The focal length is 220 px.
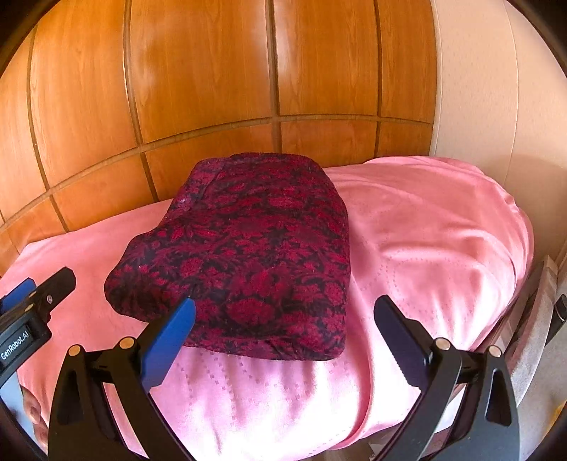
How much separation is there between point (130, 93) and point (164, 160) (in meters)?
0.26

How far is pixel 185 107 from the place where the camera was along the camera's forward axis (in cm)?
50.9

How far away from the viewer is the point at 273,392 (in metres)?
0.18

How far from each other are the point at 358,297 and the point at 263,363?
14.0cm

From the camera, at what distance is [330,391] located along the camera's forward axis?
176 mm

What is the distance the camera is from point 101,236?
1.439 ft

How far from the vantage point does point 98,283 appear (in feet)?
1.00

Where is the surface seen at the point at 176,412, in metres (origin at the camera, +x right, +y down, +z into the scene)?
(-0.109, 0.180, 0.153)

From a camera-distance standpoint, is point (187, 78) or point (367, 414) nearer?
point (367, 414)

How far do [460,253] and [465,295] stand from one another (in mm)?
100

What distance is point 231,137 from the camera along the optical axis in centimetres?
62.5

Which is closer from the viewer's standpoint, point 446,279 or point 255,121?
point 446,279

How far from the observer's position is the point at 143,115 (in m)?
0.47

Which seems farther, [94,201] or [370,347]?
[94,201]

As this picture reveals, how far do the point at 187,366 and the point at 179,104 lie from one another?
0.64 metres

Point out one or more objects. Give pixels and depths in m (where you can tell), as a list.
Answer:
- pink cloth (443, 248): 0.315 m
- pale wall (478, 106)

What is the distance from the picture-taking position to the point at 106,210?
587 mm

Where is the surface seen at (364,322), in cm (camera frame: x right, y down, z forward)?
(9.7, 9.7, 23.0)
